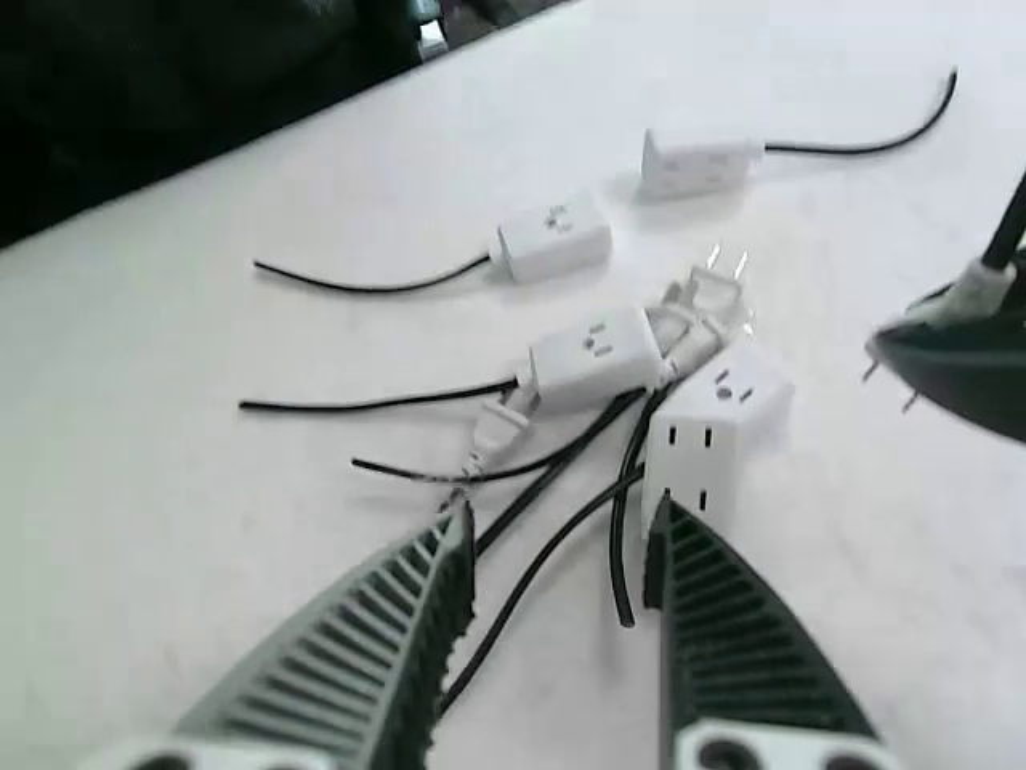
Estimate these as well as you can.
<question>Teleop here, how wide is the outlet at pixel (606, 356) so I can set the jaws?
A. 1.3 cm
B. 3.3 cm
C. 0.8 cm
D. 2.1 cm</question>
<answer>B</answer>
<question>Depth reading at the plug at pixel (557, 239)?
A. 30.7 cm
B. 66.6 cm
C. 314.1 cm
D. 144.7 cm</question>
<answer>A</answer>
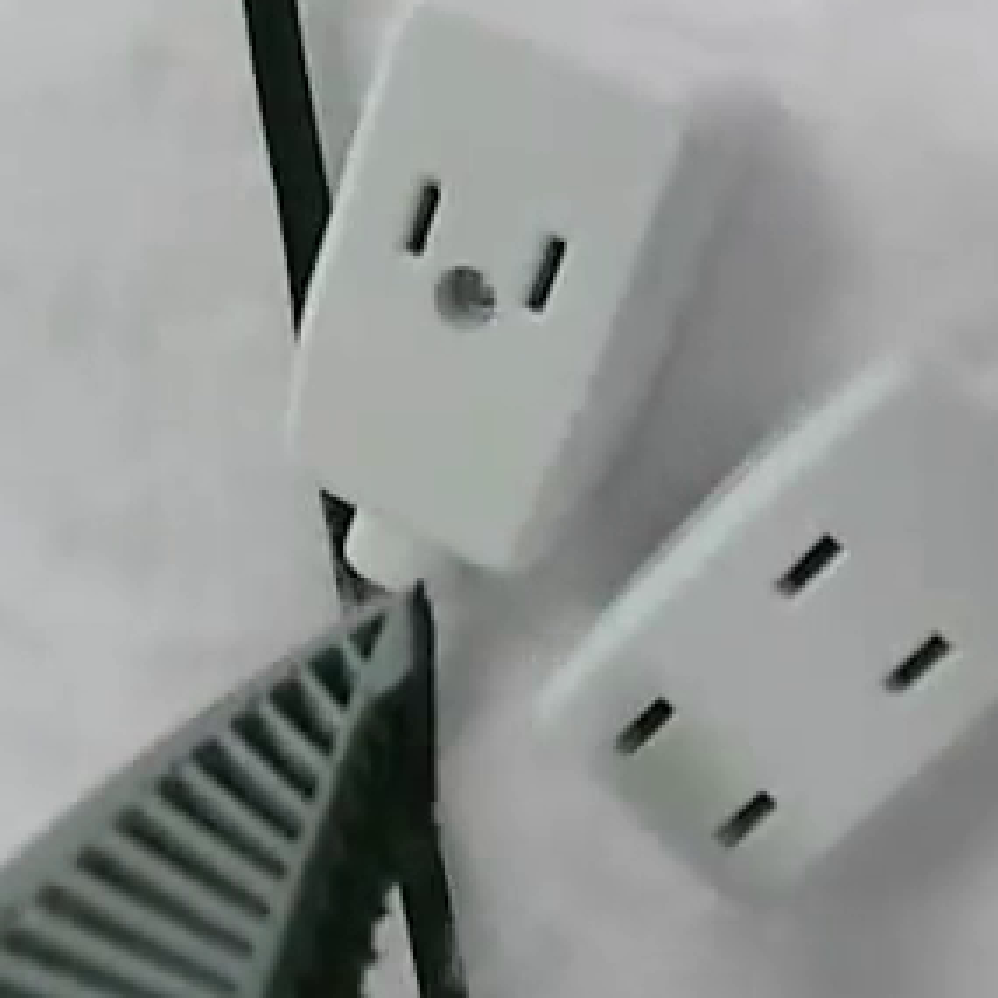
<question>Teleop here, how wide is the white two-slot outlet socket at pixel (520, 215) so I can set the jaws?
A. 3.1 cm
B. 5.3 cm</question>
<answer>A</answer>
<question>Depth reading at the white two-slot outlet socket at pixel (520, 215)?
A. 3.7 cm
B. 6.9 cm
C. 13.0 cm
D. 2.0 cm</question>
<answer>C</answer>
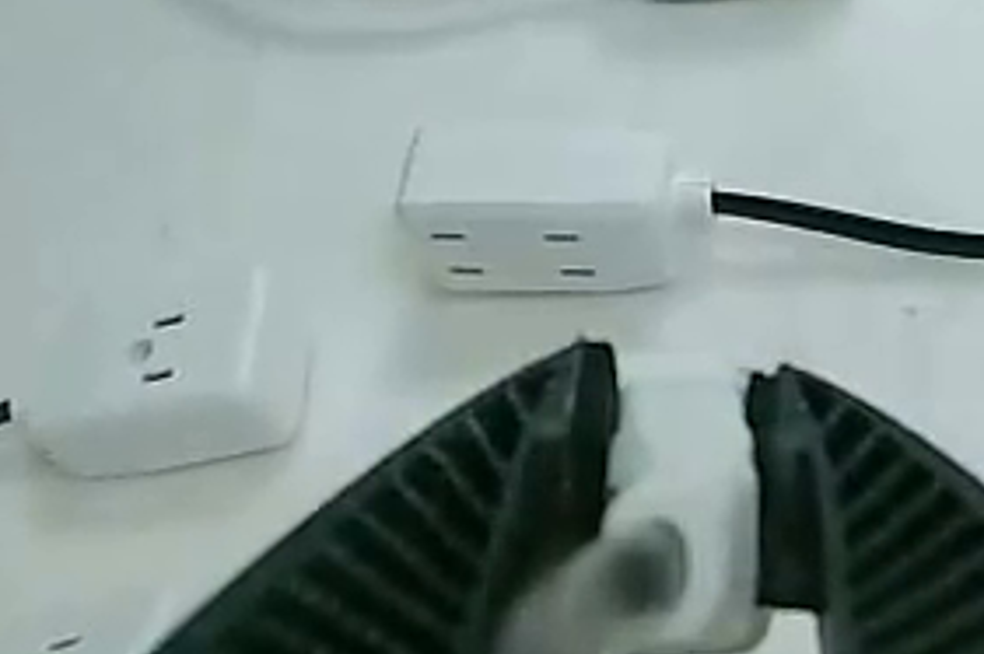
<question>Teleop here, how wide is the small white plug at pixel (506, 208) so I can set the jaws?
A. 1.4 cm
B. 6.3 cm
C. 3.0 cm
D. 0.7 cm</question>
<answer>C</answer>
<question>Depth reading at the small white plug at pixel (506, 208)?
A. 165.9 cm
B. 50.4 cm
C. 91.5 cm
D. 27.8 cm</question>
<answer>D</answer>
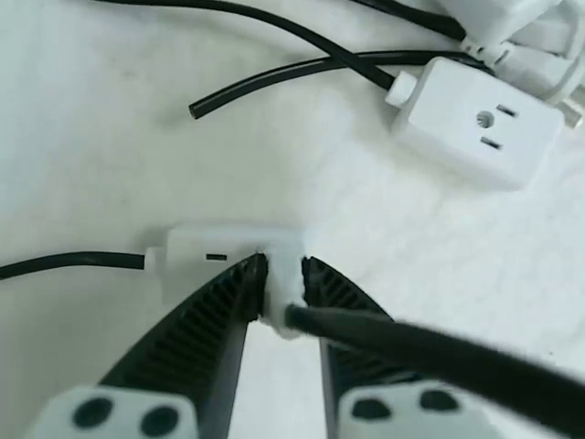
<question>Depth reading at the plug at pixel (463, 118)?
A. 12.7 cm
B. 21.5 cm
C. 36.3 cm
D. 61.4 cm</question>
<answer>A</answer>
